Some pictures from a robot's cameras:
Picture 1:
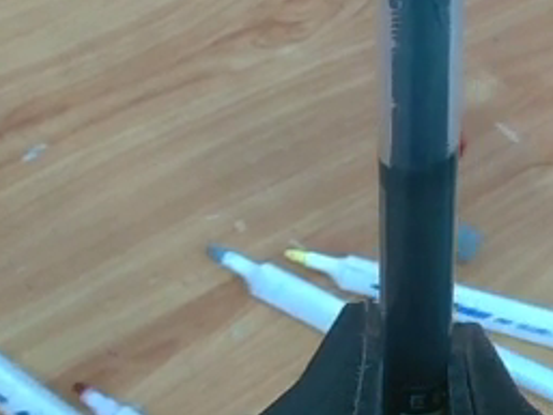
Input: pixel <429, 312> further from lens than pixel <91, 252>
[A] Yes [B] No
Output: [B] No
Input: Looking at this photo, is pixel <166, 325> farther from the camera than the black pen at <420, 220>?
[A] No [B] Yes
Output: [B] Yes
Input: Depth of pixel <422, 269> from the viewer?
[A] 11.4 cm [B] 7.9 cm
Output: [A] 11.4 cm
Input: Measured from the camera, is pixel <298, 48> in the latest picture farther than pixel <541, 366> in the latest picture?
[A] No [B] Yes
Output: [B] Yes
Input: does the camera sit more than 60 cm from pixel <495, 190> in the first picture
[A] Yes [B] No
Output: [B] No
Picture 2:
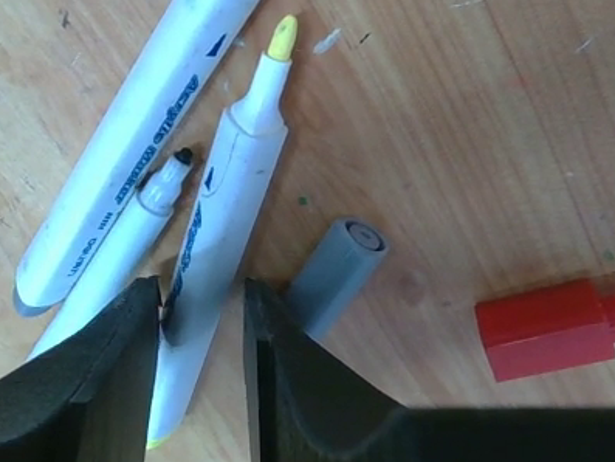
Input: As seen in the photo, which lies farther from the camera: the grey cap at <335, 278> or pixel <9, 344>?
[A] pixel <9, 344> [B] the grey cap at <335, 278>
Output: [A] pixel <9, 344>
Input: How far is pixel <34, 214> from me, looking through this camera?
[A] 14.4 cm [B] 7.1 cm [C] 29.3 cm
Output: [A] 14.4 cm
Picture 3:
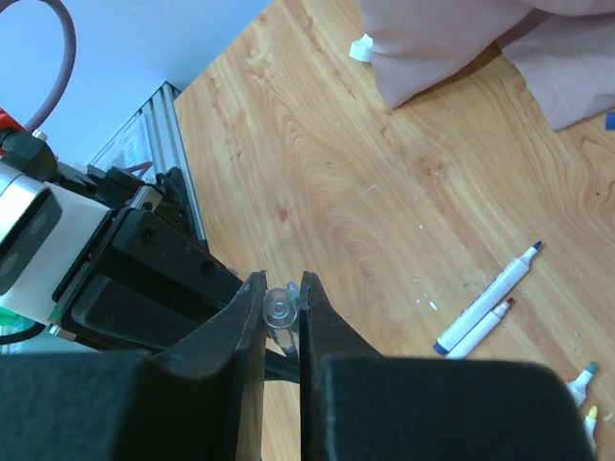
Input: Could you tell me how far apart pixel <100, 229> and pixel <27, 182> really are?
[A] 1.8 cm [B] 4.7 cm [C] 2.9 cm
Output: [B] 4.7 cm
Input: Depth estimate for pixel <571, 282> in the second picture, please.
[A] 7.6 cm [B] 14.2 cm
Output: [B] 14.2 cm
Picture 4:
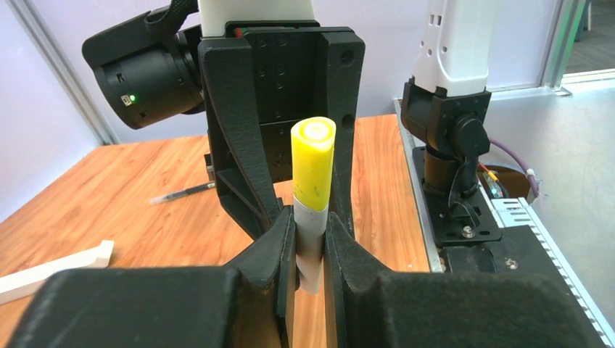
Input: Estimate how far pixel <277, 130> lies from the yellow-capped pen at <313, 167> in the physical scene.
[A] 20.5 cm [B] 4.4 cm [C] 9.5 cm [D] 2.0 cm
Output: [C] 9.5 cm
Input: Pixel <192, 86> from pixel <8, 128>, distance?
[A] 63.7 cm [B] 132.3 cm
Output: [A] 63.7 cm
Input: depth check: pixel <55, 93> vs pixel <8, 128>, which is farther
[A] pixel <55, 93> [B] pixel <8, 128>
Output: [A] pixel <55, 93>
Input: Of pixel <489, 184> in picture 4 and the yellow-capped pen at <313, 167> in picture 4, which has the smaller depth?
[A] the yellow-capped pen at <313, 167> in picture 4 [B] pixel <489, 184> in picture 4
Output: [A] the yellow-capped pen at <313, 167> in picture 4
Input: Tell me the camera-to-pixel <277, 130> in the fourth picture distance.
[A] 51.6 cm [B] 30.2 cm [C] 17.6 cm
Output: [C] 17.6 cm
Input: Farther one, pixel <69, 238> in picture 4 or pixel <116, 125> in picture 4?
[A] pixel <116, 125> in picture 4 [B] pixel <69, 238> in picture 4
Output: [A] pixel <116, 125> in picture 4
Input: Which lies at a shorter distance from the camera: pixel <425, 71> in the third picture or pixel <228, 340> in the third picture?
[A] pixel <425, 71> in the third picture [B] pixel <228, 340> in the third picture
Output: [B] pixel <228, 340> in the third picture
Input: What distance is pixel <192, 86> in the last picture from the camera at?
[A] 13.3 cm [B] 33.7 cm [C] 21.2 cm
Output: [C] 21.2 cm
